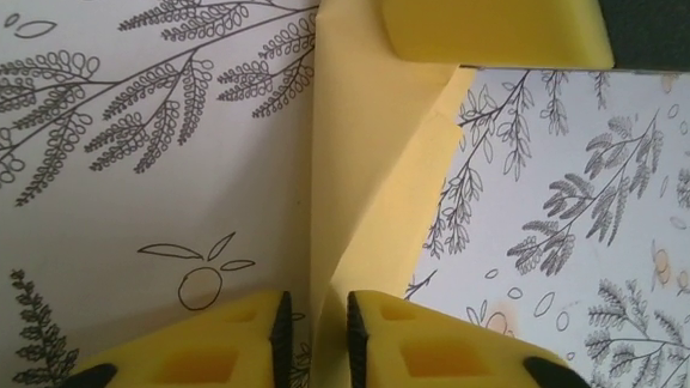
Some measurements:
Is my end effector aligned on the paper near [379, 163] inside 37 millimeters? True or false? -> True.
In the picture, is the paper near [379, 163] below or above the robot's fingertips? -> Above.
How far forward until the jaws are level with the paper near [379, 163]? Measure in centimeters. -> 2.2 centimeters.
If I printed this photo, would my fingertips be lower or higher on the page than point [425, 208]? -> Lower.
